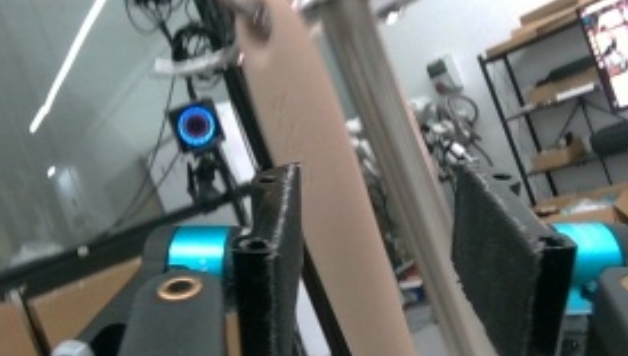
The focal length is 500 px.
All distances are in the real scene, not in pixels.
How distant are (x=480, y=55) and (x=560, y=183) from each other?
92.6 centimetres

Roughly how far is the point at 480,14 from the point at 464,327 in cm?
323.3

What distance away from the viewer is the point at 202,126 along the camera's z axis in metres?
1.340

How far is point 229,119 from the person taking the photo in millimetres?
1504

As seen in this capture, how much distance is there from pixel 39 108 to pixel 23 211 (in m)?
0.545

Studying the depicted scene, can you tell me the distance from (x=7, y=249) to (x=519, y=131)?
295.4 centimetres

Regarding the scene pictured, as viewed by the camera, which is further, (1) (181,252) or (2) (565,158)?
(2) (565,158)

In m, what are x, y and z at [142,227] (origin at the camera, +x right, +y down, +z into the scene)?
(-0.439, 0.127, 1.288)

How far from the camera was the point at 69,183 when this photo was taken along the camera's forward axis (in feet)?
8.679

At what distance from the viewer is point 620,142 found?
2.618 m

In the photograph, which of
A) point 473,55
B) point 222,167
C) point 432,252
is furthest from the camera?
point 473,55

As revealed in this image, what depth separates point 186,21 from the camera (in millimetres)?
1496

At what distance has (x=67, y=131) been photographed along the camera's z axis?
2689 millimetres

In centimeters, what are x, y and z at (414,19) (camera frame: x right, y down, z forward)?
(69.2, -108.7, 339.6)

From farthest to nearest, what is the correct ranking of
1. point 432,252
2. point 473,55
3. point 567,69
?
point 473,55, point 567,69, point 432,252

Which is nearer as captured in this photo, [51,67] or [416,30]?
[51,67]

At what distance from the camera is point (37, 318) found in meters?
1.735

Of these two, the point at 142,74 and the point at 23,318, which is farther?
the point at 142,74

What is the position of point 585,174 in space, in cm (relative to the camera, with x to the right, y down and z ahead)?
(159.5, -2.0, 285.2)

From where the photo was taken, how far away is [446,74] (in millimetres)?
3318

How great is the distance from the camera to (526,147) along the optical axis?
3.130 meters

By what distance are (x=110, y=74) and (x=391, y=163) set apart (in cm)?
299.0

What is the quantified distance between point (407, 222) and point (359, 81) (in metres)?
0.053
